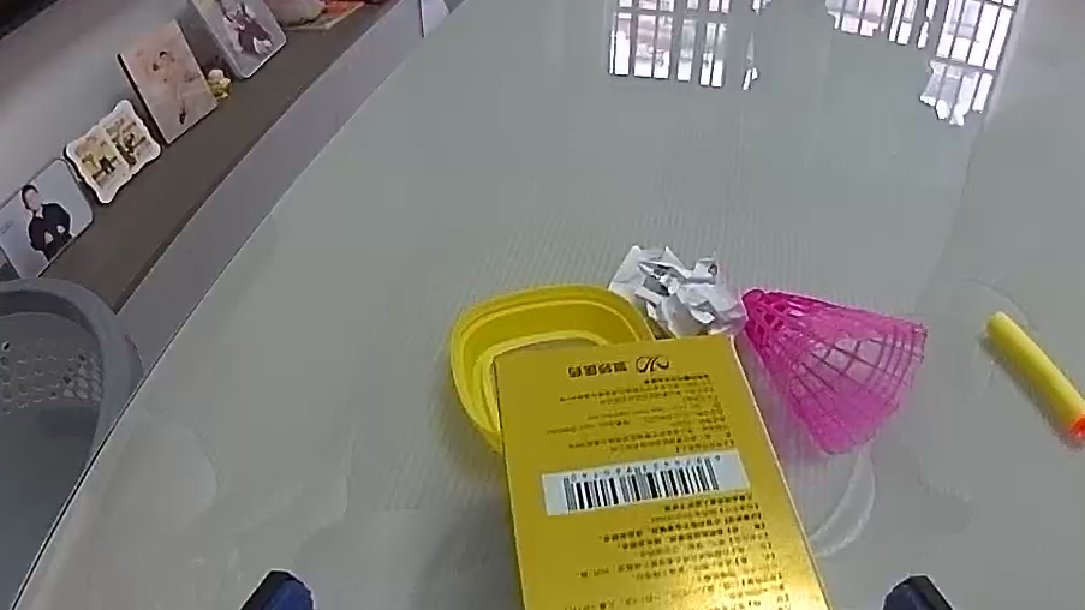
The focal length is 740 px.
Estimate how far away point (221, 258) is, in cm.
105.8
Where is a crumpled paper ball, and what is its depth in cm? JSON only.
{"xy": [678, 289], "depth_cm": 27.4}
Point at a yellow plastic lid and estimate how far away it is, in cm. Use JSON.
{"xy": [516, 332], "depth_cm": 28.1}
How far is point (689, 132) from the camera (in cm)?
40.8
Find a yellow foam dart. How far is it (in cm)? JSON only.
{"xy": [1038, 392], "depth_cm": 28.0}
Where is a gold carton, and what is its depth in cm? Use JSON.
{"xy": [672, 572], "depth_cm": 15.1}
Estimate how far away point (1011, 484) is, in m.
0.248
